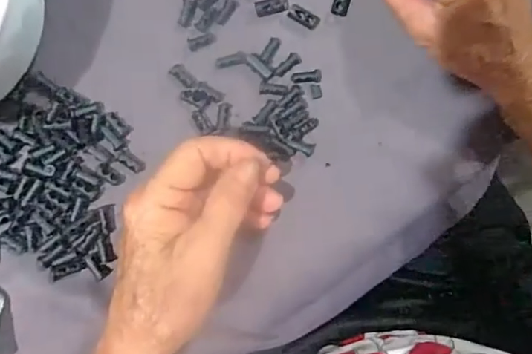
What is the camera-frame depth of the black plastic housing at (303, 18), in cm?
30.1
